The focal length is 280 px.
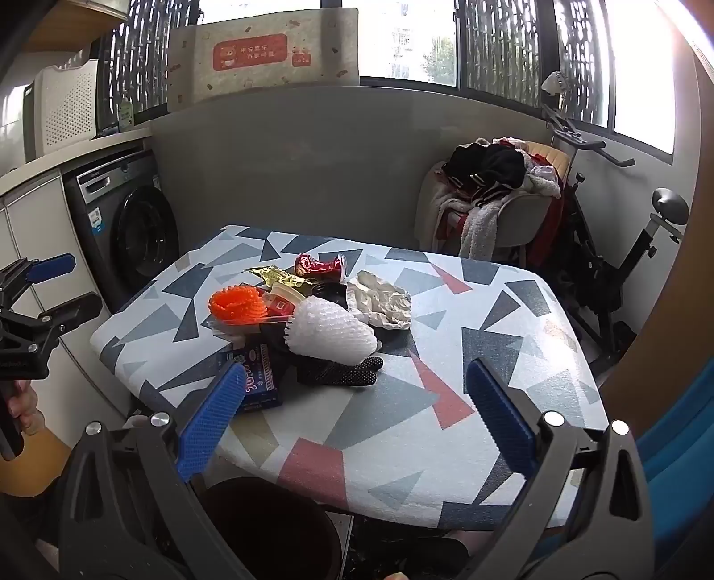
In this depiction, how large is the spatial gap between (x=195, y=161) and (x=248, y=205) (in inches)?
14.47

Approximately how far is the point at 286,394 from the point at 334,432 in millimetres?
86

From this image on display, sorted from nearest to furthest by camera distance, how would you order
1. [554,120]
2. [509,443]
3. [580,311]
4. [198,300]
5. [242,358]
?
1. [509,443]
2. [242,358]
3. [198,300]
4. [554,120]
5. [580,311]

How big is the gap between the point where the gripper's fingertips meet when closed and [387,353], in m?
0.286

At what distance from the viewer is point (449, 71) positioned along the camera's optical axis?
115.8 cm

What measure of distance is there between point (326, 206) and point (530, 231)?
97.4cm

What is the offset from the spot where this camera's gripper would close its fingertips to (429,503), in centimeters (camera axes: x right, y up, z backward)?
(7.5, -19.2, -8.6)

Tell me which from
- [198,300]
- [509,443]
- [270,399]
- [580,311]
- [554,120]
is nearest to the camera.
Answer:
[509,443]

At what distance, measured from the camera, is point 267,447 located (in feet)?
0.892

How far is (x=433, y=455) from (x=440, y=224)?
1071mm

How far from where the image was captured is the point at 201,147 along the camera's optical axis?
1032mm

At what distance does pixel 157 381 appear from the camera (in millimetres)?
331

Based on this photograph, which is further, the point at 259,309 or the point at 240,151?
the point at 240,151

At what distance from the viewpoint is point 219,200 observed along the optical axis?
3.934 feet

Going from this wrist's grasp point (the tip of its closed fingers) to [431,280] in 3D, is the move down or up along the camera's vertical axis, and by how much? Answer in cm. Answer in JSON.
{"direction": "up", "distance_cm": 4.9}

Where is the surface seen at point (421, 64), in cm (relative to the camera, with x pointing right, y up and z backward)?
(35.4, 123.6, -112.7)

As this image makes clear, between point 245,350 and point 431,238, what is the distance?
109.1 centimetres

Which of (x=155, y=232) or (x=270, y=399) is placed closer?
(x=270, y=399)

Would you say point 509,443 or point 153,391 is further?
point 153,391

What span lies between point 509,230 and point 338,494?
1034 millimetres

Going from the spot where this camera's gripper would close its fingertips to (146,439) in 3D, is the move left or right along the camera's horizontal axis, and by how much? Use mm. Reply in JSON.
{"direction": "left", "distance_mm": 61}

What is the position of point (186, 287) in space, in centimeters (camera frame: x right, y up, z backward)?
(-39.3, -0.3, -54.4)

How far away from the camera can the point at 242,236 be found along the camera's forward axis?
29.84 inches

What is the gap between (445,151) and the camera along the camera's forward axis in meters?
1.248

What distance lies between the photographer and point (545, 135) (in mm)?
1248

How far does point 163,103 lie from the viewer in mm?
902

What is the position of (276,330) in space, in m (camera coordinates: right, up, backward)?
(-0.100, -0.055, -0.324)
